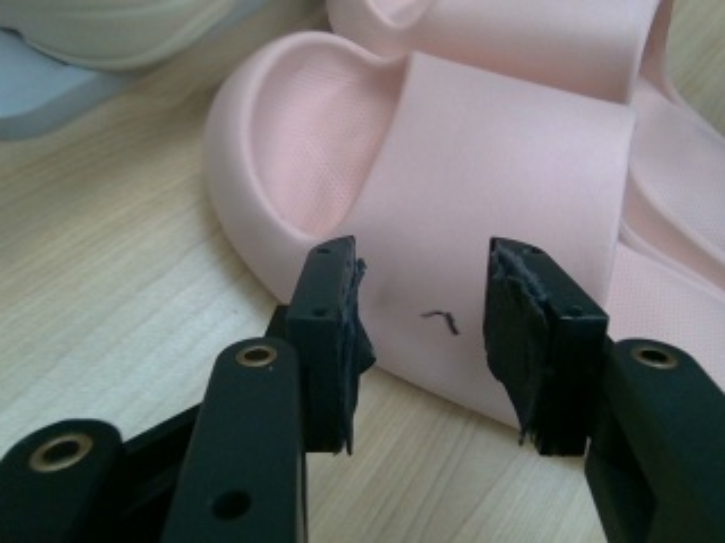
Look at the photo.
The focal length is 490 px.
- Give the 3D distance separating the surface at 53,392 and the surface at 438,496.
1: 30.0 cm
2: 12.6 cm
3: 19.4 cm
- 2
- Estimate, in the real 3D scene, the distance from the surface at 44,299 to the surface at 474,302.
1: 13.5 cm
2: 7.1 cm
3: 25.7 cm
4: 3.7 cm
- 1
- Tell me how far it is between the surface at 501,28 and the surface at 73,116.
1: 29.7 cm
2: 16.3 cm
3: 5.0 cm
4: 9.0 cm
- 2
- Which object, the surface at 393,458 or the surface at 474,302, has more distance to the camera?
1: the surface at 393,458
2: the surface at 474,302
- 1
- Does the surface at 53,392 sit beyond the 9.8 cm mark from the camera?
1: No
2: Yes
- 2
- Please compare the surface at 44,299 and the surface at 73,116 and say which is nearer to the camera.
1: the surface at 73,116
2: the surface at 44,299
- 2
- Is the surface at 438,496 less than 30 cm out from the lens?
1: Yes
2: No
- 1
